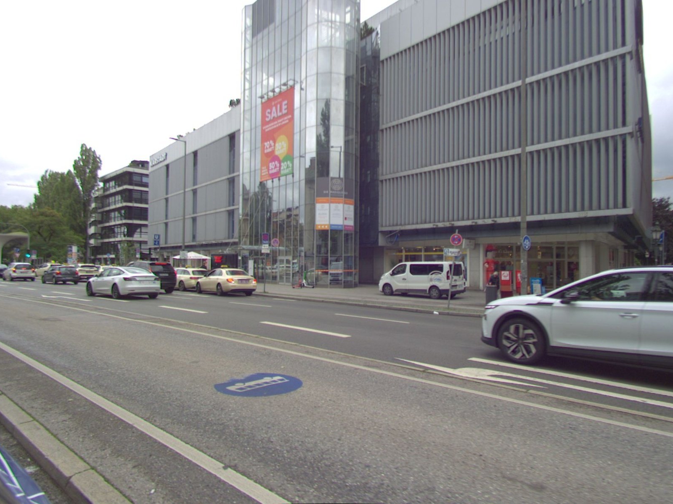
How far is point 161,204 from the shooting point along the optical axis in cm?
7066

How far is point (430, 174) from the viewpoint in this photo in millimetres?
30317

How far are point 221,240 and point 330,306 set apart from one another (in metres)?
40.7

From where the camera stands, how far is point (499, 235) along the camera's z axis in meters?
26.5

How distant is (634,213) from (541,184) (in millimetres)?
5093

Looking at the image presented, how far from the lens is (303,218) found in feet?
105

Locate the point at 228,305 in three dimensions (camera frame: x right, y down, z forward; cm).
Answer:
(-416, 199, 1613)

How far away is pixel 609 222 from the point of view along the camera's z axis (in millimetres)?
21983

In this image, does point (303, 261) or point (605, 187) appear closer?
point (605, 187)

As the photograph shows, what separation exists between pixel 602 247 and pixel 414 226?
13095 mm

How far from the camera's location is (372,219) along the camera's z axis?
34.1m

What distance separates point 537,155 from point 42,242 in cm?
6543

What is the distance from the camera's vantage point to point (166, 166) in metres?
70.4

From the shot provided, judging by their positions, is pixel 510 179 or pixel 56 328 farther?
pixel 510 179

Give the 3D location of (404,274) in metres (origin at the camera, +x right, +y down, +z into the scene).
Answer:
(3.77, 1.25, 23.35)

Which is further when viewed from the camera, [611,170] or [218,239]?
[218,239]

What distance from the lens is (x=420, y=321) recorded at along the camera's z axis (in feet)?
39.6

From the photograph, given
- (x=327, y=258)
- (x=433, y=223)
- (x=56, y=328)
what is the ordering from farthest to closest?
1. (x=327, y=258)
2. (x=433, y=223)
3. (x=56, y=328)

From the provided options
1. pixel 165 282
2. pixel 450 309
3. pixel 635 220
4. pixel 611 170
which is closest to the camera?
pixel 450 309

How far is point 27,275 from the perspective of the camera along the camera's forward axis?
36.1m

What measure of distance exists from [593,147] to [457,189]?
8.21 meters

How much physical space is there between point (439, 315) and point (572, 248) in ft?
79.0

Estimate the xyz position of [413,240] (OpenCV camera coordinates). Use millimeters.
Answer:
(5791, -871, 31654)
